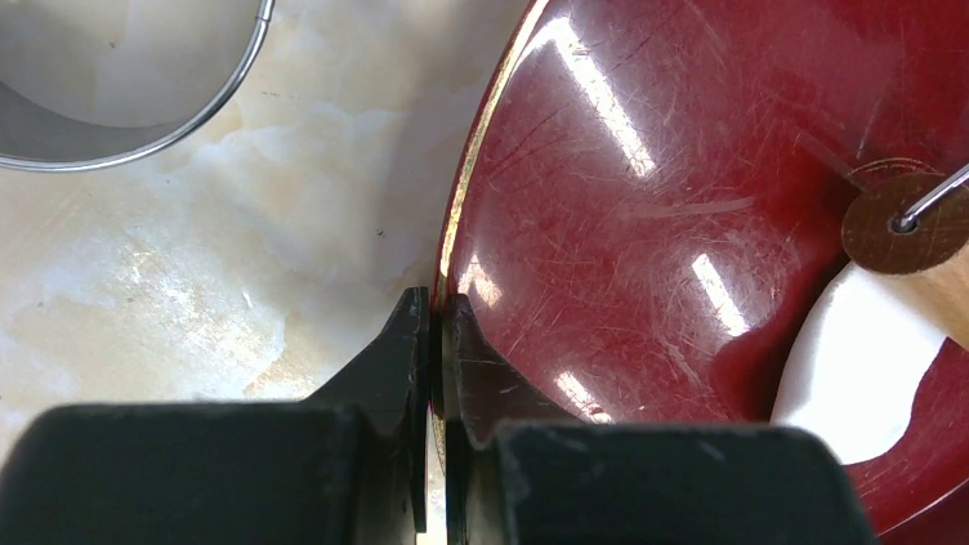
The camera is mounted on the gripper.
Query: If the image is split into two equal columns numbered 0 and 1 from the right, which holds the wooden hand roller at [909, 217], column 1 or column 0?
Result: column 0
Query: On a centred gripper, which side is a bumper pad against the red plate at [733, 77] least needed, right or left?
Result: left
